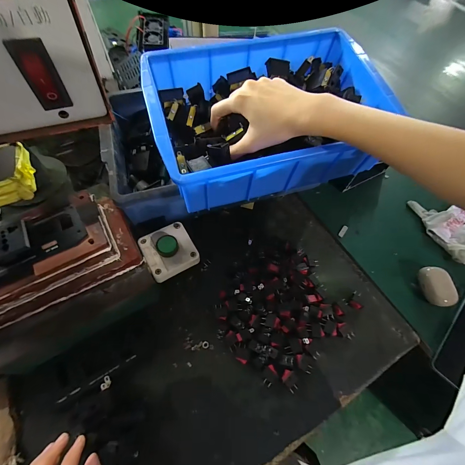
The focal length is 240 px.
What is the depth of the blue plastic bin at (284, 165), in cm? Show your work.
Endpoints: (154, 140), (391, 89)
Physical size ≈ 32.8 cm
Apparent size = √((391 - 154)² + (140 - 89)²) = 242 px
Distance = focal length · physical size / apparent size = 240 · 32.8 / 242 = 32.5 cm
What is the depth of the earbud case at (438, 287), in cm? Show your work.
Endpoints: (419, 286), (455, 287)
Physical size ≈ 5.7 cm
Apparent size = √((455 - 419)² + (287 - 286)²) = 36 px
Distance = focal length · physical size / apparent size = 240 · 5.7 / 36 = 38.0 cm
